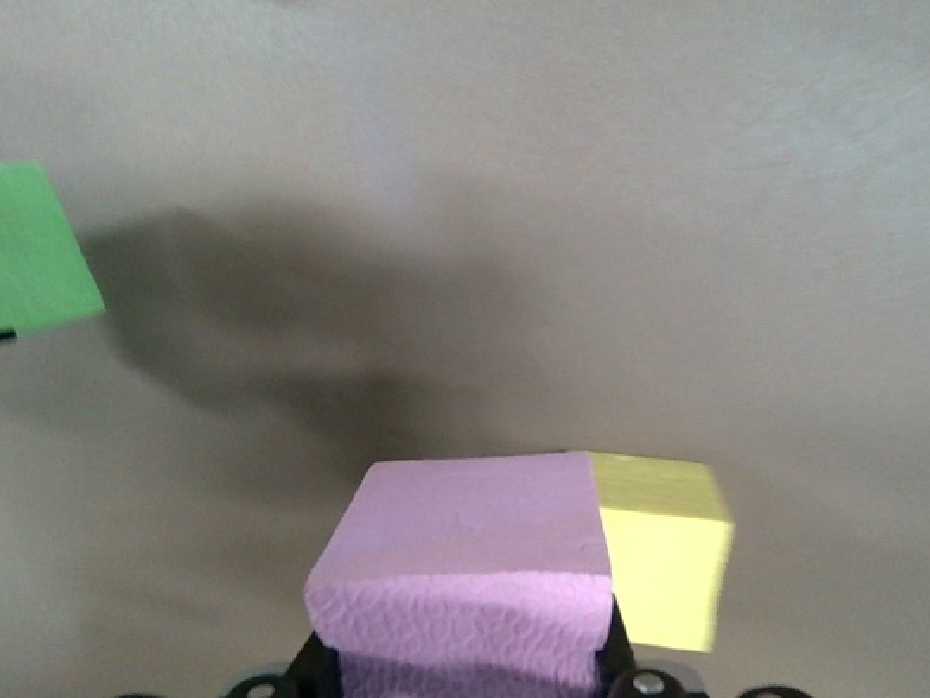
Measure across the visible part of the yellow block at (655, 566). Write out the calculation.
True span ≈ 8.1 cm
Edge pixels: (648, 645), (665, 460)
Span in the image = √((665 - 648)² + (645 - 460)²) = 186 px
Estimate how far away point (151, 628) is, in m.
0.371
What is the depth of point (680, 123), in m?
0.274
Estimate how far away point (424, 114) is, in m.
0.283
